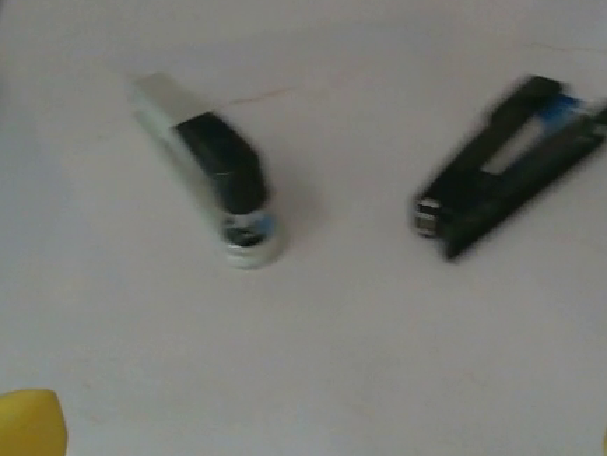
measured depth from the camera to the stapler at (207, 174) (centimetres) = 27
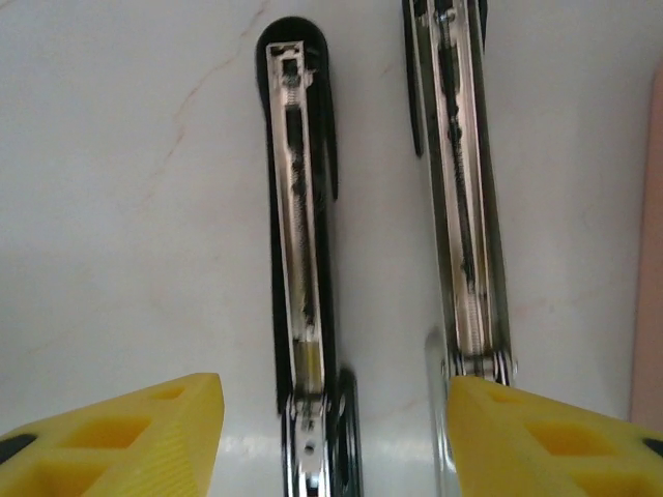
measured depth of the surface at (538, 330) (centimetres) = 16
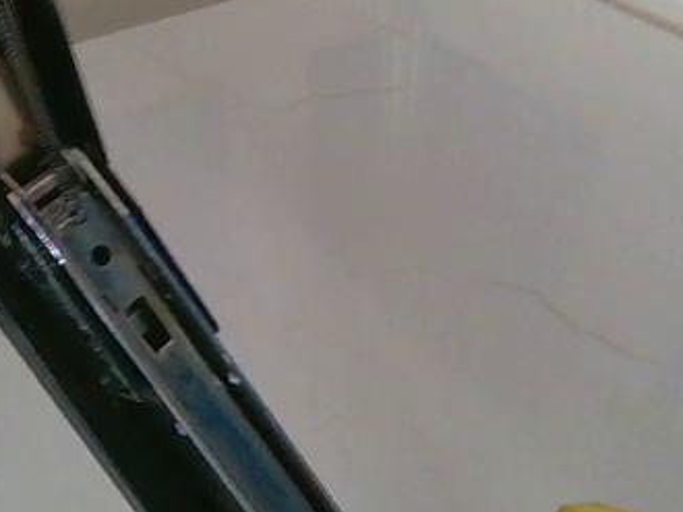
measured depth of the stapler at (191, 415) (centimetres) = 15
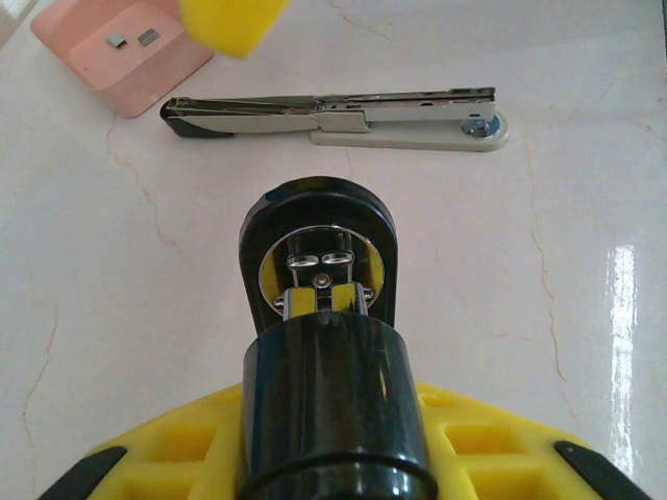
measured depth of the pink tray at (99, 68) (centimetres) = 44
